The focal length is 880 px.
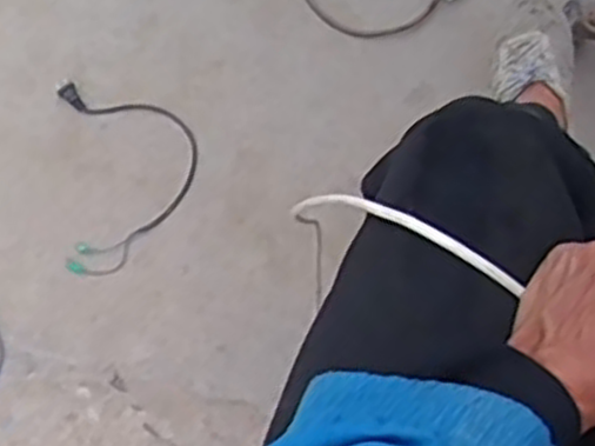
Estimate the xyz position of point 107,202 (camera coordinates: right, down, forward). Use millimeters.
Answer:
(-254, -30, 1200)

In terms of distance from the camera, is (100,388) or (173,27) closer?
(100,388)

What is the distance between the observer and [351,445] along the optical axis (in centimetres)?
43.9

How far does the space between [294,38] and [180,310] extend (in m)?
0.432

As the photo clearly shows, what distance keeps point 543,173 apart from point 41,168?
33.14 inches

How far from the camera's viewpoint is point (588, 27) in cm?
123.4

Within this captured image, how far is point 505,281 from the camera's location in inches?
20.44

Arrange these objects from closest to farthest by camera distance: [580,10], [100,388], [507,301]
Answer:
[507,301], [100,388], [580,10]

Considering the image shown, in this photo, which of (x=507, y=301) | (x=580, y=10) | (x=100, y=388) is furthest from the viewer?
(x=580, y=10)

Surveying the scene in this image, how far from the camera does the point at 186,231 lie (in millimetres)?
1183

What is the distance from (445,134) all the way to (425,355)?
0.137 m

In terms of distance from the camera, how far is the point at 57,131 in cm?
123.7

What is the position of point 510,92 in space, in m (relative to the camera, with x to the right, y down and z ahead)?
(0.245, -0.150, 0.985)

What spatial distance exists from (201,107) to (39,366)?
15.69 inches

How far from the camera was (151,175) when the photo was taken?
3.976 ft

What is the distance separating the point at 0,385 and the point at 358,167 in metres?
0.531

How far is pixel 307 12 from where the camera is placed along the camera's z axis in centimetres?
130.3

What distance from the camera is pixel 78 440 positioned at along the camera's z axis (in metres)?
1.089

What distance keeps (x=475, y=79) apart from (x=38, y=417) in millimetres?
753

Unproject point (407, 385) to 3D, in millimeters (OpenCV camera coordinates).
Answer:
(59, 84, 475)

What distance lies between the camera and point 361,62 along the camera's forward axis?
1278 mm

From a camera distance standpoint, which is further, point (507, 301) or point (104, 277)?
point (104, 277)

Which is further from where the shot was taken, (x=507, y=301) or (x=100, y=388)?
(x=100, y=388)
